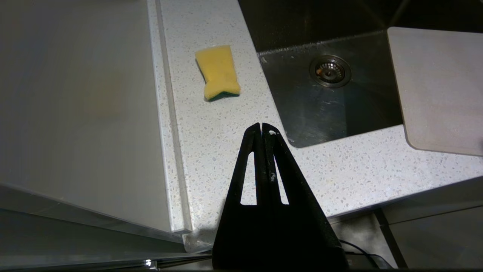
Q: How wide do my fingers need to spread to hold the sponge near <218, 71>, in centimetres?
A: 5.1 cm
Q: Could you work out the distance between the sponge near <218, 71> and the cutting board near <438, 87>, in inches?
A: 14.3 in
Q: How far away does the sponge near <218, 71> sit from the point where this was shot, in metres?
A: 0.387 m
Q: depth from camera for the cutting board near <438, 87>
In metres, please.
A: 0.399 m
